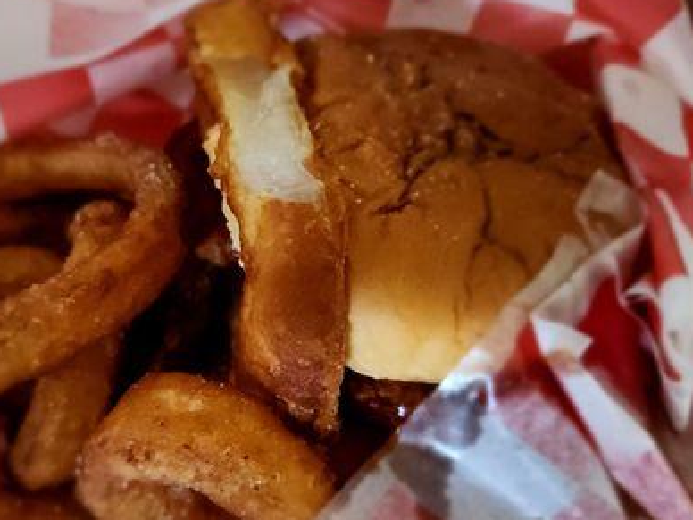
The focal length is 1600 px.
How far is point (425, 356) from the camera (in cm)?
35.7
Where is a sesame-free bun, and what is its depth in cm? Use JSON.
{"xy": [442, 184], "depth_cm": 36.8}
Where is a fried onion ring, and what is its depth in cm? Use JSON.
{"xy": [274, 208], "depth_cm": 35.5}
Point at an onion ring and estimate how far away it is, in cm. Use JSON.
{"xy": [13, 318], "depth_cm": 38.1}
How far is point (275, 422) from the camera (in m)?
0.36
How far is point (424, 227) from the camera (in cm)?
36.2
